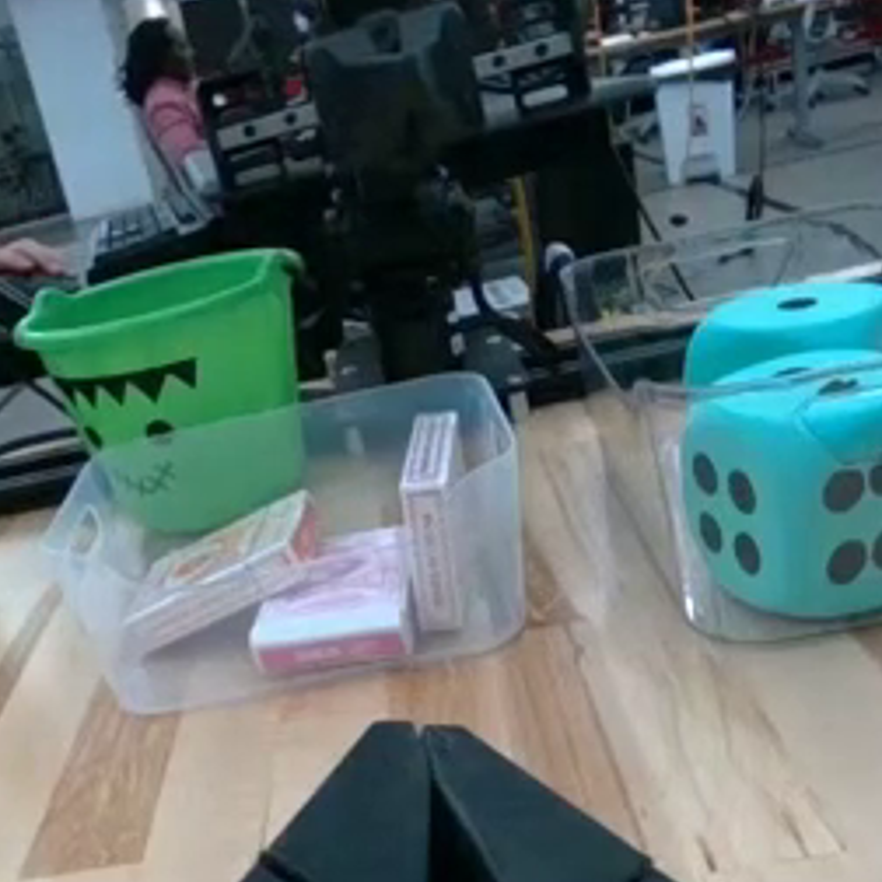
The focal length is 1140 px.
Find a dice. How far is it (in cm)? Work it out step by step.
Position in the image: (824, 453)
Edge pixels: (813, 356), (845, 613)
Apparent span = sqrt((845 - 813)^2 + (613 - 356)^2) = 259 px
Actual span: about 9.6 cm
Depth = focal length * actual span / apparent span = 1140 * 9.6 / 259 = 42.3 cm
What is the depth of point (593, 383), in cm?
74.3
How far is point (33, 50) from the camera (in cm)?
420.8
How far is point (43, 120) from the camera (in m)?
4.319
